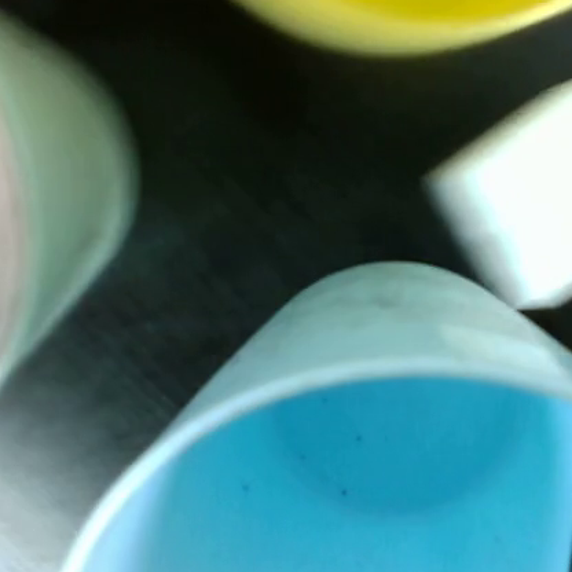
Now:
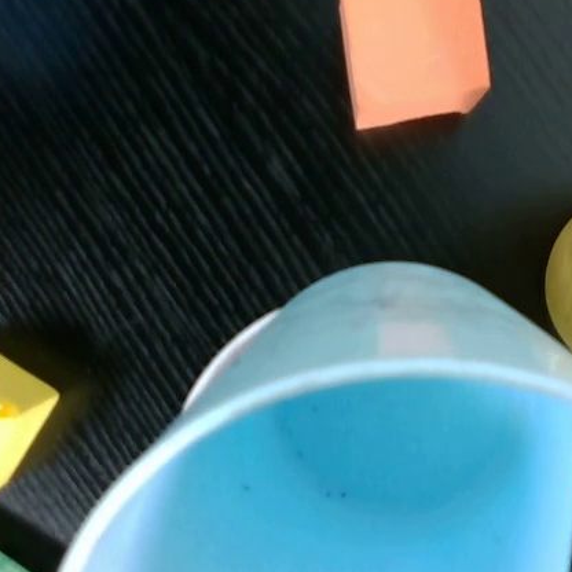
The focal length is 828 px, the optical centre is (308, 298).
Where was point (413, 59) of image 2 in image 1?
out of view
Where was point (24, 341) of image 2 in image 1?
out of view
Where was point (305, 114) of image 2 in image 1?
out of view
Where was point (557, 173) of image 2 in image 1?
out of view
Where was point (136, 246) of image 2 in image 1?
out of view
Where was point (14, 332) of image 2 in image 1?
out of view
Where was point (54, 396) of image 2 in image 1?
out of view
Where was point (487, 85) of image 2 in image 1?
out of view
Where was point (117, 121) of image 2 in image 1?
out of view
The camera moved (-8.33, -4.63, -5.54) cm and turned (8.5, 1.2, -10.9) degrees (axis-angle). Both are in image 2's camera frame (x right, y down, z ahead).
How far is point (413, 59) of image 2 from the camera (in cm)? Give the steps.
In image 1: out of view, so can't triangulate
Depth ≈ 22.6 cm
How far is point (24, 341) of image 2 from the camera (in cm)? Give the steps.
In image 1: out of view, so can't triangulate
Depth ≈ 26.3 cm
